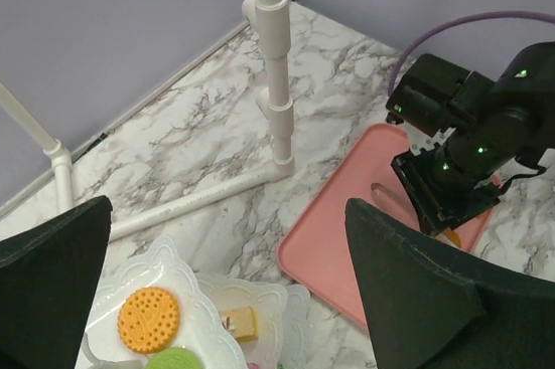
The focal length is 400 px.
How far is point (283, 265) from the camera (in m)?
0.566
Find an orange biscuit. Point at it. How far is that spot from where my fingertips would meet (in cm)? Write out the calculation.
Where the fingertips would meet: at (227, 205), depth ≈ 14.9 cm
Orange biscuit: at (148, 316), depth ≈ 29.9 cm
Forward = object depth - fingertip depth = 29.9 - 14.9 = 15.0 cm
Right of the fingertips ≈ -6.7 cm
Down from the fingertips ≈ 10.3 cm
Distance = sqrt(forward^2 + right^2 + down^2) = sqrt(15.0^2 + (-6.7)^2 + 10.3^2) = 19.4 cm
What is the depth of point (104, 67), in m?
0.701
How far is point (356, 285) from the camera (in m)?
0.538
